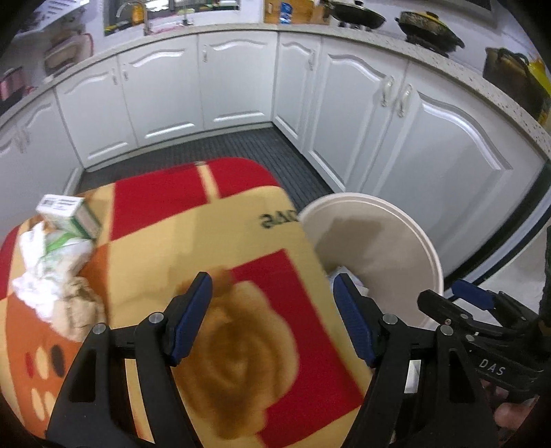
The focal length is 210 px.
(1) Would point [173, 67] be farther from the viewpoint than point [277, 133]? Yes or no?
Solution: No
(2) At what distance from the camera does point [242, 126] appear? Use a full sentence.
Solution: Point [242, 126] is at a depth of 132.0 cm.
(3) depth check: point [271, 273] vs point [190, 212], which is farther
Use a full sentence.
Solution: Between point [271, 273] and point [190, 212], the one lying at greater depth is point [190, 212].
